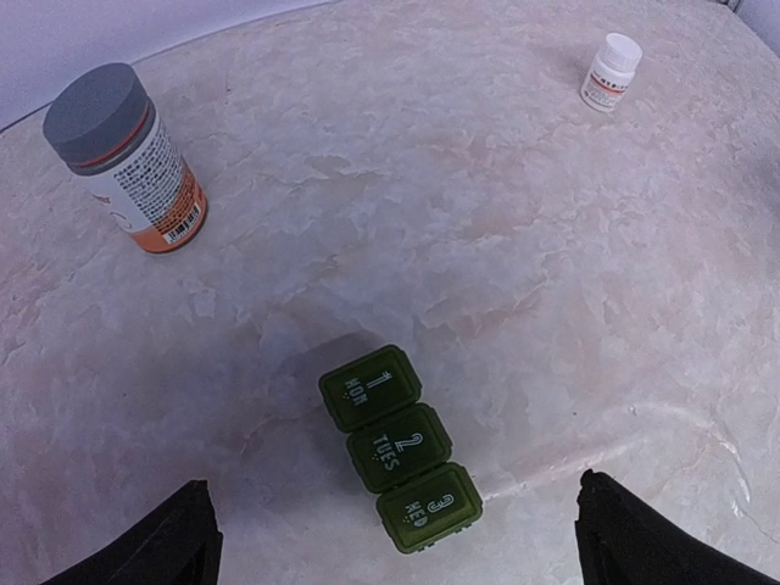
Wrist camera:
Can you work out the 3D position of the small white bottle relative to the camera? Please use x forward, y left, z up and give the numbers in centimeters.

(24.9, -15.8, 16.0)

